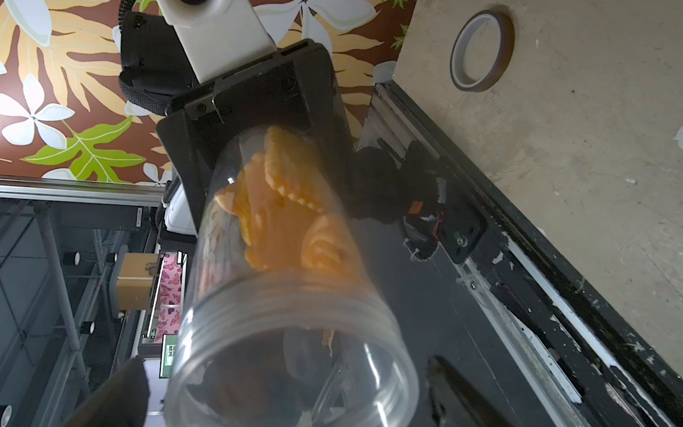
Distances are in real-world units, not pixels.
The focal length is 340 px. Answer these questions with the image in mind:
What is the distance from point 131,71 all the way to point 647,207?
40.8 centimetres

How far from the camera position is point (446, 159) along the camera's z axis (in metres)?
0.527

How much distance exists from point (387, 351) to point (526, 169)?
1.250 ft

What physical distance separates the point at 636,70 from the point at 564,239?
145 mm

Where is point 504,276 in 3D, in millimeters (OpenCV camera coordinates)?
(177, 63, 434)

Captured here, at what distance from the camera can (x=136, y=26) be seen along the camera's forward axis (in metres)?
0.221

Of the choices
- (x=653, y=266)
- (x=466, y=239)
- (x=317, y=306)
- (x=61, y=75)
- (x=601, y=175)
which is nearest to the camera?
(x=317, y=306)

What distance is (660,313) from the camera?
1.007ft

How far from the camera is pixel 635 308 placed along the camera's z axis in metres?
0.321

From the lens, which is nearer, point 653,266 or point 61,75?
point 653,266

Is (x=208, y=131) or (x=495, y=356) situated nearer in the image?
(x=208, y=131)

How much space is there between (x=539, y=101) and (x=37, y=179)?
885mm

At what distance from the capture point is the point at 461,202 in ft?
1.593

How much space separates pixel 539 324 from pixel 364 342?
36.7 centimetres

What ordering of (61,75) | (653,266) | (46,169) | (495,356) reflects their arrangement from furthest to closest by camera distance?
1. (46,169)
2. (61,75)
3. (495,356)
4. (653,266)

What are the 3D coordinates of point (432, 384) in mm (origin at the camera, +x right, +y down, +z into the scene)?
(22, 40, 98)

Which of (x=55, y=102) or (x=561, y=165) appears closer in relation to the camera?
(x=561, y=165)

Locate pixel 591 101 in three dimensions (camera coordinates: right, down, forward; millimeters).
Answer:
(221, -97, 347)

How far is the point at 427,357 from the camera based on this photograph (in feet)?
1.837

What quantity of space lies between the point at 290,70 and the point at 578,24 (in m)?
0.317

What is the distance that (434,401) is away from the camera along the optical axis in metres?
0.098

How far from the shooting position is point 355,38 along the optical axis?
26.23 inches

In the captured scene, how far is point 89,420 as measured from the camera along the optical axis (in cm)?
6.7
